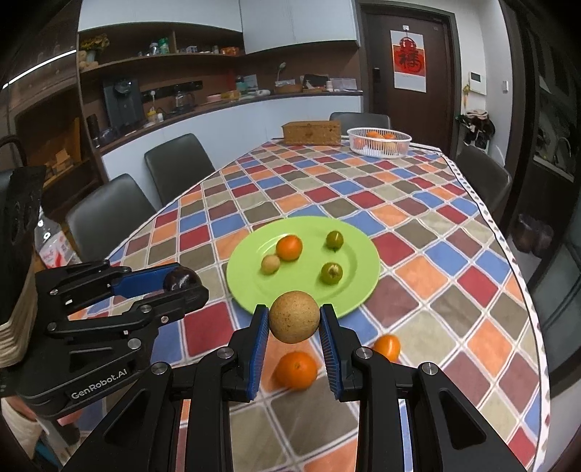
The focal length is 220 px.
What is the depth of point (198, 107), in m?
1.441
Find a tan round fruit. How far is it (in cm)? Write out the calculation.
Location: (293, 317)
Opposite edges: (269, 317), (319, 317)
Size in the image = 319 − 269 = 50 px
Real size ≈ 2.7 cm
Depth = focal length × real size / size in the image = 220 × 2.7 / 50 = 11.9 cm
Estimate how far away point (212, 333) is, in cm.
25.9
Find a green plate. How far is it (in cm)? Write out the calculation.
Location: (251, 287)
Opposite edges: (228, 262), (379, 269)
Size in the image = √((379 − 228)² + (269 − 262)²) = 151 px
Real size ≈ 22.3 cm
Depth = focal length × real size / size in the image = 220 × 22.3 / 151 = 32.5 cm
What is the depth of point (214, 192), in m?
0.606
